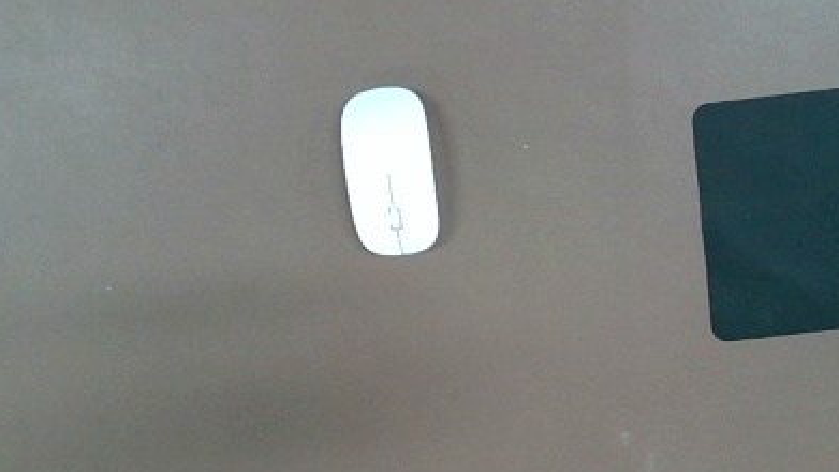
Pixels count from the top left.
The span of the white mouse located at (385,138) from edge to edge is 5.9 cm.
